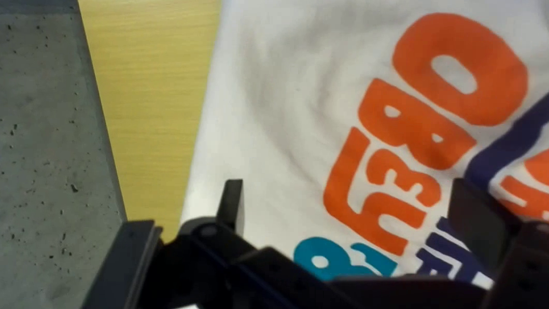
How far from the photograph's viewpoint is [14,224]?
358 millimetres

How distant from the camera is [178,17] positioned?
37.4cm

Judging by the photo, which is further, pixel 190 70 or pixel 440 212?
pixel 190 70

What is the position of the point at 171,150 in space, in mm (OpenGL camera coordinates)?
(-116, 5, -430)

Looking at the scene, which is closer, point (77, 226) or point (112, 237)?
point (77, 226)

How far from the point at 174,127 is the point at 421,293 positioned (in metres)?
0.365

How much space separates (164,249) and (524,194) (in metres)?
0.146

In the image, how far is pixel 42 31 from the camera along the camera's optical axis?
375mm

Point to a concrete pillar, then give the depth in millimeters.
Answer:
[28,148], 367 millimeters

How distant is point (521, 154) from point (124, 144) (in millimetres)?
403

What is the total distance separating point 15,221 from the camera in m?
0.358

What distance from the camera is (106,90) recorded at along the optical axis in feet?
1.413

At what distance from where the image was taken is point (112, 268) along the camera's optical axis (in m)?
0.097

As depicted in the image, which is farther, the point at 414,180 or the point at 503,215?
the point at 414,180

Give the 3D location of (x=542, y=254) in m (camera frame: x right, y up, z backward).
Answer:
(0.068, -0.025, -0.095)

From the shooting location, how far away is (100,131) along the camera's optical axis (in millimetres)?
452

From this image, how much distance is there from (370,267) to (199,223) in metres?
0.120

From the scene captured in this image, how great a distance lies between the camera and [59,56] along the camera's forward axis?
395 mm
